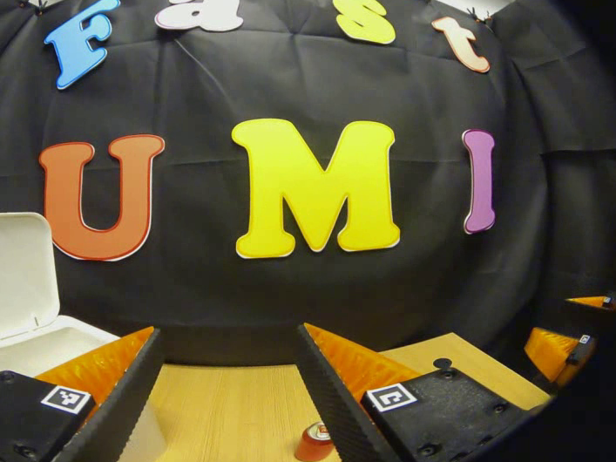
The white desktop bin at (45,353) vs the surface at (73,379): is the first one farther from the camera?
yes
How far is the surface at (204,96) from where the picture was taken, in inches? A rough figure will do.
about 19 inches
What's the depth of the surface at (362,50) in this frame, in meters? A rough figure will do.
about 0.56 meters
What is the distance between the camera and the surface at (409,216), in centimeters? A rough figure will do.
about 58 centimeters
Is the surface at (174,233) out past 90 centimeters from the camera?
no
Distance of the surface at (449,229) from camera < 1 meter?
yes
